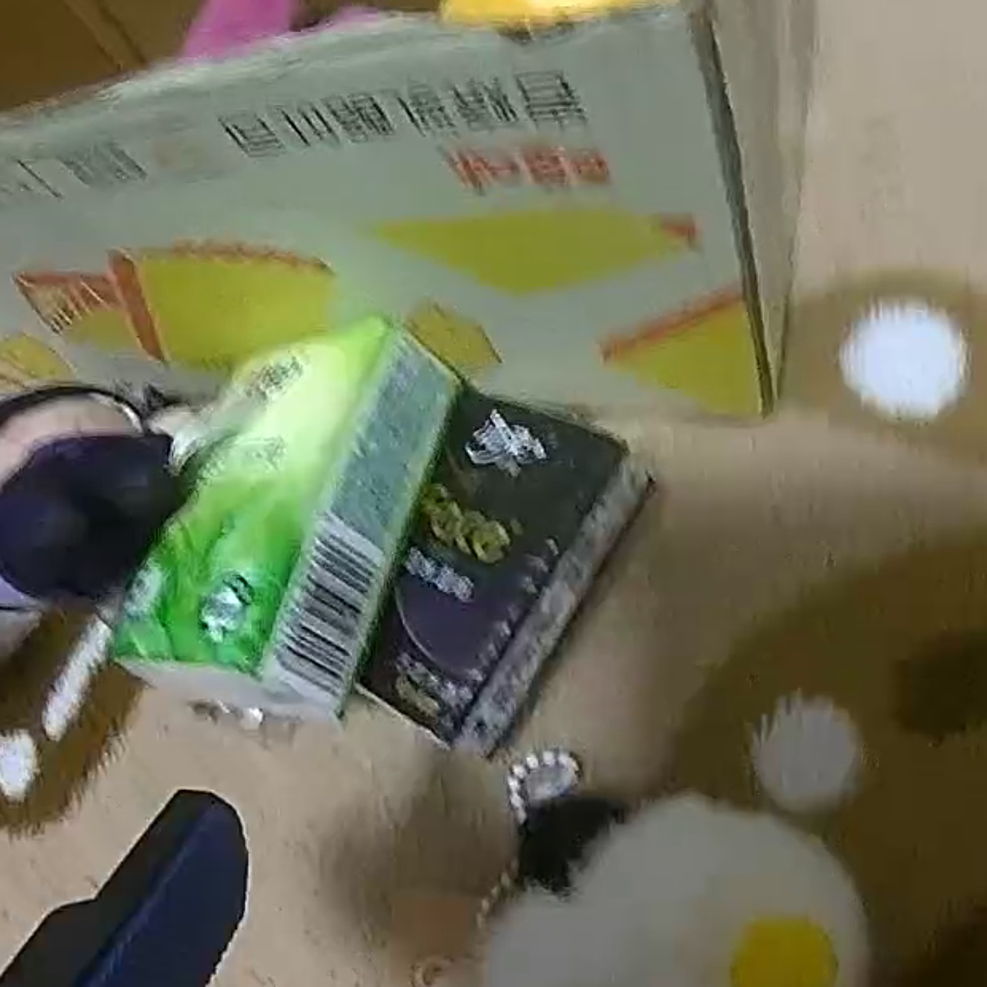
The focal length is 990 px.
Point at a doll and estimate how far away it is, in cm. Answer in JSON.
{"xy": [40, 497], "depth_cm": 16.1}
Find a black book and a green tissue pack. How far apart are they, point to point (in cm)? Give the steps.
Black book: pixel (505, 572), depth ~ 17.6 cm
Green tissue pack: pixel (284, 540), depth ~ 16.5 cm
Difference across the image ~ 3.8 cm
Depth difference = 17.6 - 16.5 = 1.1 cm
Distance = sqrt(difference across the image**2 + depth difference**2) = sqrt(3.8**2 + 1.1**2) = 4.0 cm
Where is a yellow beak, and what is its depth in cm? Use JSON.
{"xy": [787, 968], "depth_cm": 13.2}
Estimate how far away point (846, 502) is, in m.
0.196
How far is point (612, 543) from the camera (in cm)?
20.3
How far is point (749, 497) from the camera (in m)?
0.201
